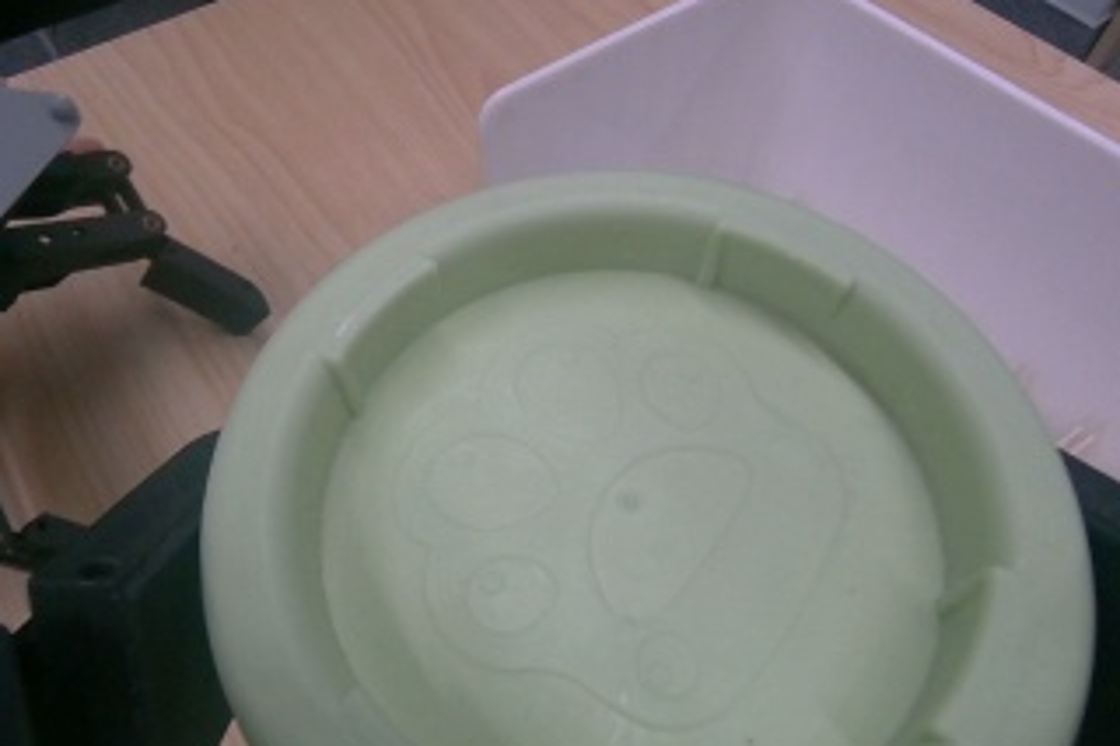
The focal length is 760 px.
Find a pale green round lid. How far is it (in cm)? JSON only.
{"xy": [649, 558], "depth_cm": 7.0}
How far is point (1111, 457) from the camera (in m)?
0.241
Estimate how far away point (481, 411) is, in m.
0.078
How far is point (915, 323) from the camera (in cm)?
7.4
